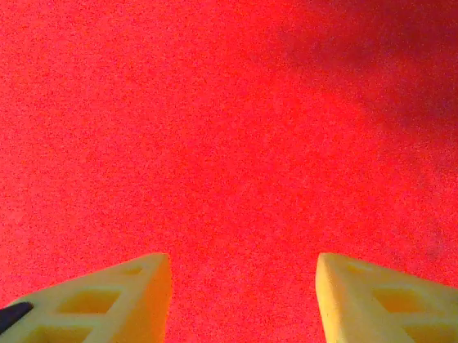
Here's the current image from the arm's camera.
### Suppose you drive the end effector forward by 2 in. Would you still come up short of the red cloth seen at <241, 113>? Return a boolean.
true

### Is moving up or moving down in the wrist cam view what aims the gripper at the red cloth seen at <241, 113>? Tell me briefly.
Shift up, then it points at the red cloth seen at <241, 113>.

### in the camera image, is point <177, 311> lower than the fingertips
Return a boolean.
True.

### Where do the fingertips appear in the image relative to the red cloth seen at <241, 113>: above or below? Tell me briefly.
In the image, the fingertips are below the red cloth seen at <241, 113>.

